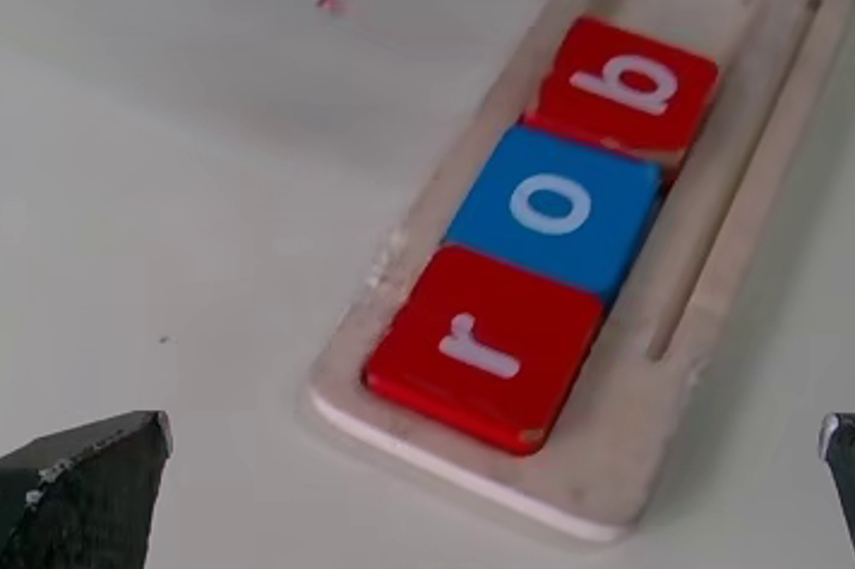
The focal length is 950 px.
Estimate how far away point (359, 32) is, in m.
0.214
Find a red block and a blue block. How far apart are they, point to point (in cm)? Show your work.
Red block: pixel (486, 346), depth ~ 15.9 cm
Blue block: pixel (560, 210), depth ~ 17.2 cm
Offset in the image plane ~ 2.9 cm
Depth offset = 17.2 - 15.9 = 1.3 cm
Straight-line distance = sqrt(offset in the image plane**2 + depth offset**2) = sqrt(2.9**2 + 1.3**2) = 3.2 cm
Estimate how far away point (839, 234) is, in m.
0.182
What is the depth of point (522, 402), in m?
0.155
